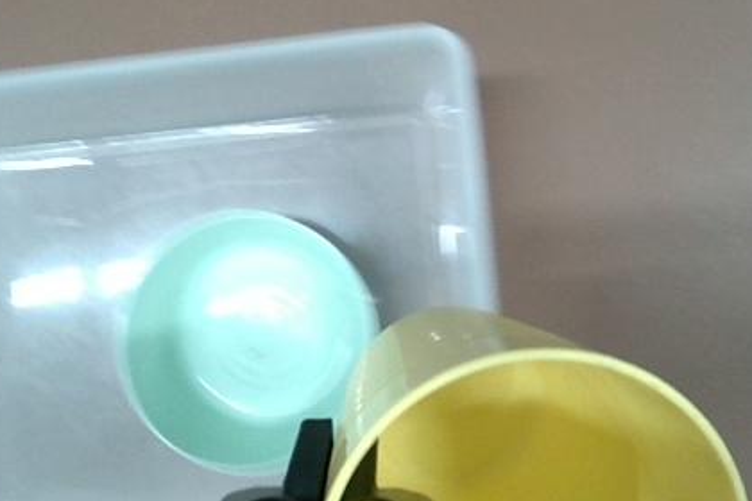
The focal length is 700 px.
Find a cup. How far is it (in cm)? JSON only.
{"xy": [491, 416], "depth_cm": 20.3}
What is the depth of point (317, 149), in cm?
36.7
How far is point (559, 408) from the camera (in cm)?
19.0
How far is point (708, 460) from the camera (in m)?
0.137
